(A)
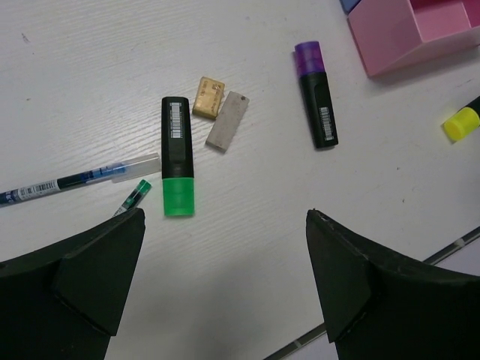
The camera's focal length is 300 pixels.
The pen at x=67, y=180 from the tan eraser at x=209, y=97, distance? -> 138 mm.
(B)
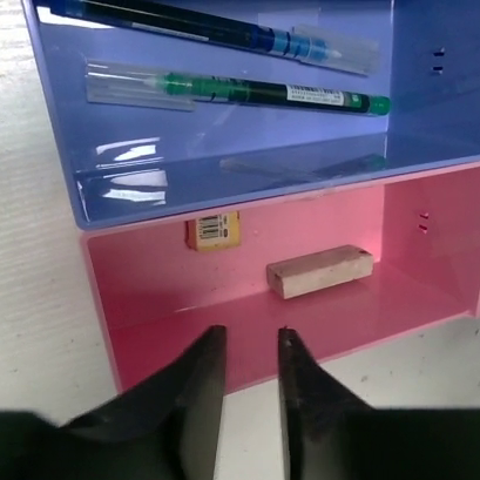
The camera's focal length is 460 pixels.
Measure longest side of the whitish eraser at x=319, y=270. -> 57 mm.
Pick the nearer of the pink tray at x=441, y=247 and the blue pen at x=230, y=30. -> The blue pen.
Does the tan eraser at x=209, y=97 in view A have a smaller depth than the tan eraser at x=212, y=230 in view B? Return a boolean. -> False
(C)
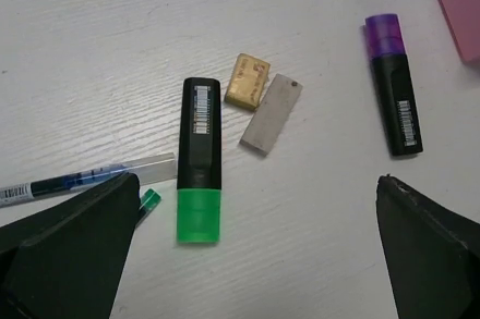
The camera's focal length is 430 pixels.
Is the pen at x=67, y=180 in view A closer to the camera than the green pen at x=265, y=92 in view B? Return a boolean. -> False
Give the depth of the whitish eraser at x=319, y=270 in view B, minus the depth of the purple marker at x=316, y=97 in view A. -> -50 mm.
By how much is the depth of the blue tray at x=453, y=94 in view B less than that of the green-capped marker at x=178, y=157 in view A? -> 51 mm.
